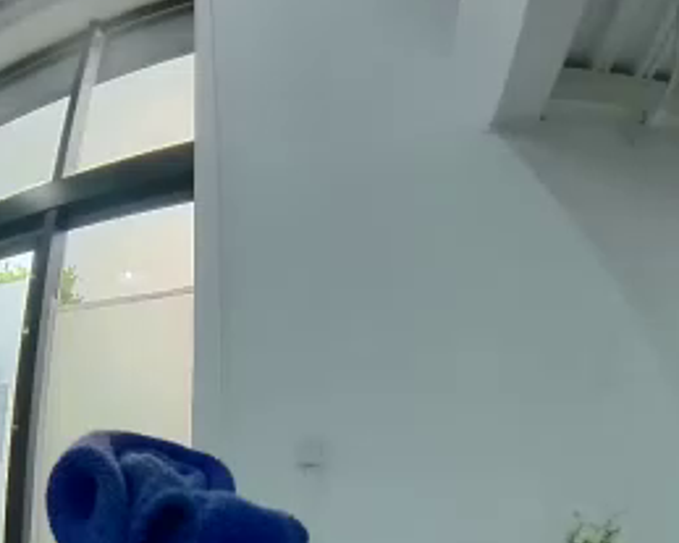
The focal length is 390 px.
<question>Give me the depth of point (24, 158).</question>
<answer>~2213 millimeters</answer>
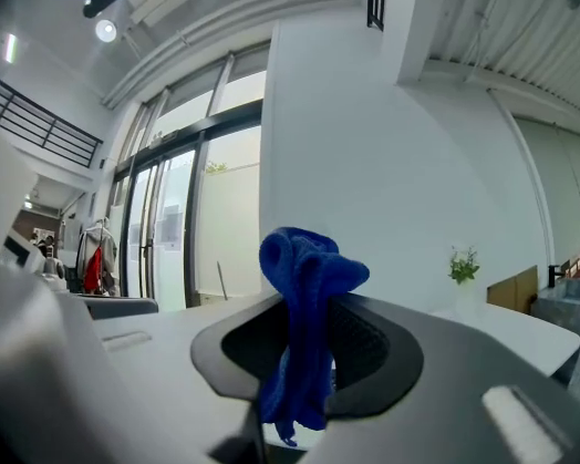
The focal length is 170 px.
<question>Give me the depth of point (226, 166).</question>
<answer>~1703 millimeters</answer>
